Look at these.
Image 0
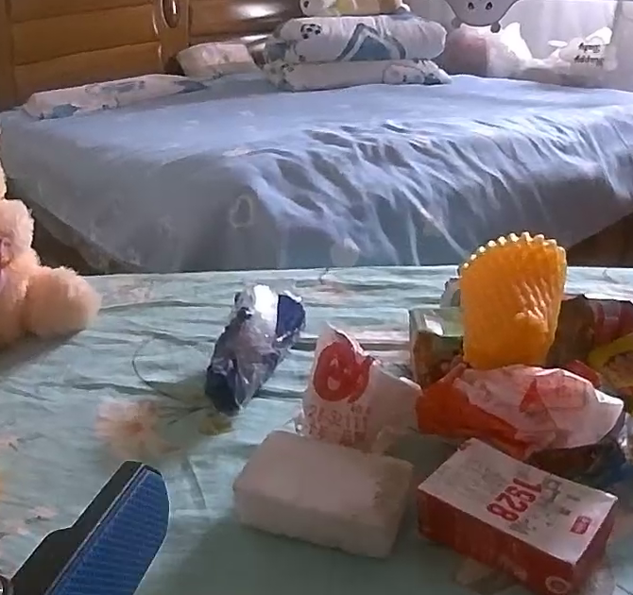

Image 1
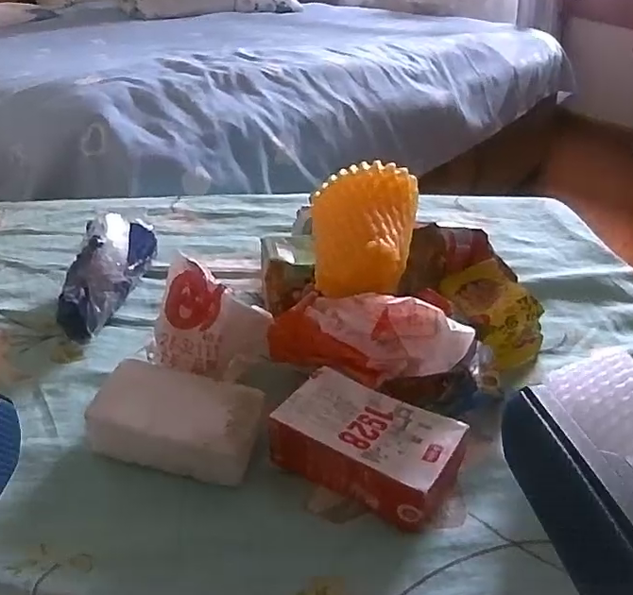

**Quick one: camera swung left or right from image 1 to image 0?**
left

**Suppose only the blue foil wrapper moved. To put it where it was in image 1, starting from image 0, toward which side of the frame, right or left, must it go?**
left

